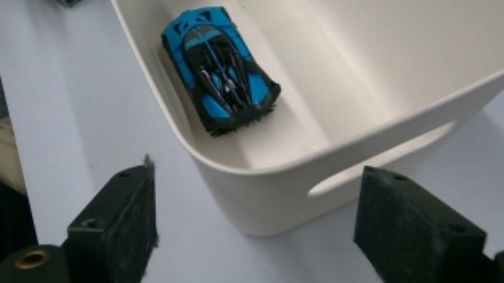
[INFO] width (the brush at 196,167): no brush visible
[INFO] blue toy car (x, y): 220,69
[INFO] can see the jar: no
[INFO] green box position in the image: no green box in view
